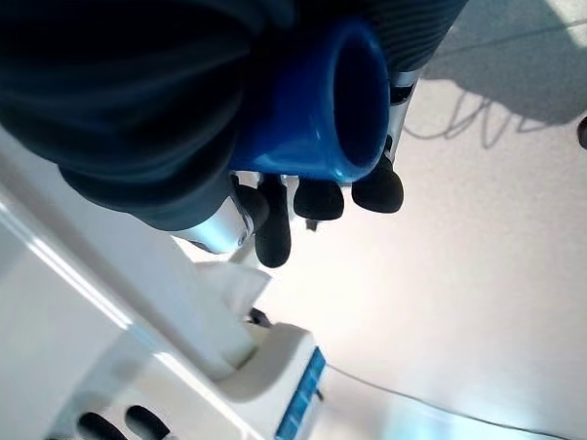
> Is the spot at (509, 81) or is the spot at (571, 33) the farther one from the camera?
spot at (509, 81)
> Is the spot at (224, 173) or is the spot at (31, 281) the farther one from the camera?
spot at (31, 281)
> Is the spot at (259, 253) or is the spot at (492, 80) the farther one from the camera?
spot at (492, 80)
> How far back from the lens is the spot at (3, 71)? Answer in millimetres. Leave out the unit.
40
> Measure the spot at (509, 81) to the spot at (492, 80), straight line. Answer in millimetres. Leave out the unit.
22
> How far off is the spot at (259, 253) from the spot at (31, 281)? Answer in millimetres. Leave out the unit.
115
